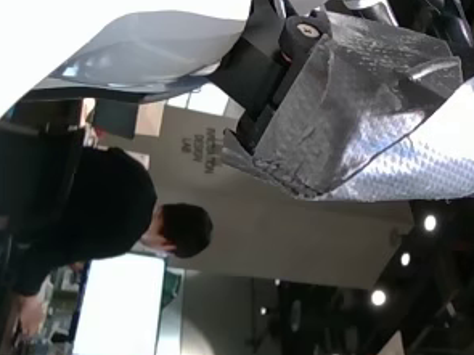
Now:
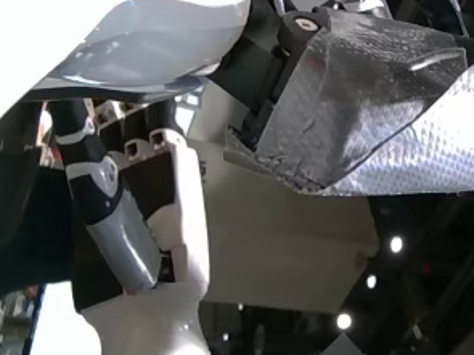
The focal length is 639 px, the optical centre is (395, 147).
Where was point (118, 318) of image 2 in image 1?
moved
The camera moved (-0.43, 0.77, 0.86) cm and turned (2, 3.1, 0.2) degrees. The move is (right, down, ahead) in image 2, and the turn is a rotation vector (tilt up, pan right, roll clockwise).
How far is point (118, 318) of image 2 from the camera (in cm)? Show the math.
In image 1: it moved, so can't triangulate
Estimated depth ≈ 26.9 cm
